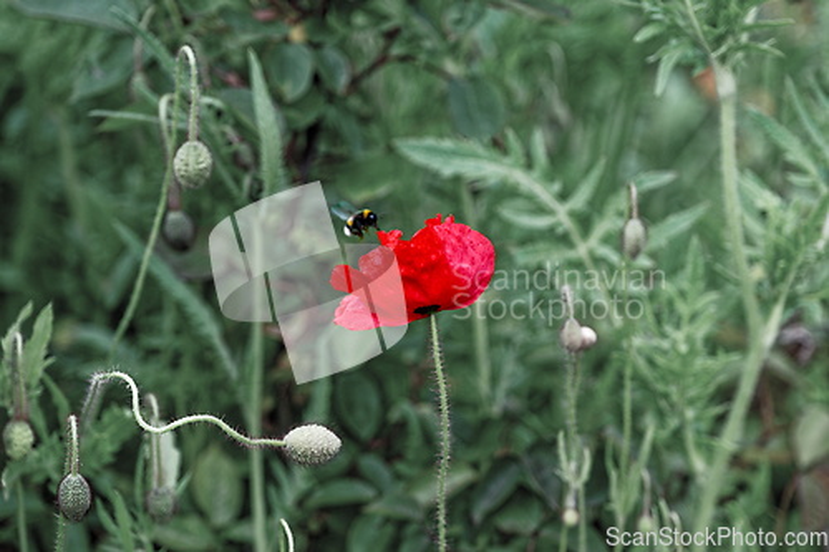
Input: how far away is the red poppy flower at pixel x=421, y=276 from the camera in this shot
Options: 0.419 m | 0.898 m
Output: 0.419 m
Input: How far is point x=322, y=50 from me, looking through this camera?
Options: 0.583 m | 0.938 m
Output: 0.583 m
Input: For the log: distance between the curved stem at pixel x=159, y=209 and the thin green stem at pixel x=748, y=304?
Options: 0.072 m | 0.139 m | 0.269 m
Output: 0.269 m
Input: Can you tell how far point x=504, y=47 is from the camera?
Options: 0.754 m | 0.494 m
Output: 0.754 m
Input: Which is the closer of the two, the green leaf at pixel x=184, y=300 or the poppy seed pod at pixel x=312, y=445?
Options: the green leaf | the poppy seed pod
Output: the poppy seed pod
